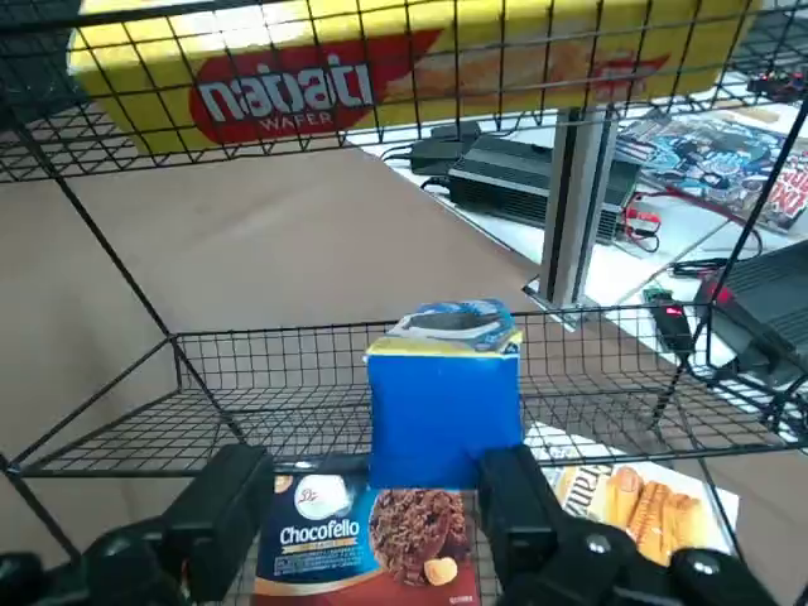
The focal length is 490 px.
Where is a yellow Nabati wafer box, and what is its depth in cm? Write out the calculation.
Location: (379, 63)
Edge pixels: (86, 91), (750, 24)
Span in the image = sqrt((750 - 86)**2 + (91 - 24)**2) = 667 px
Physical span ~ 19.0 cm
Depth = focal length * physical span / span in the image = 490 * 19.0 / 667 = 14.0 cm
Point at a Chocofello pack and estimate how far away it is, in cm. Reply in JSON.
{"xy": [366, 537], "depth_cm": 35.5}
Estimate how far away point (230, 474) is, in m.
0.121
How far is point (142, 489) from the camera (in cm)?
46.8
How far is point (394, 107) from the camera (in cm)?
15.4
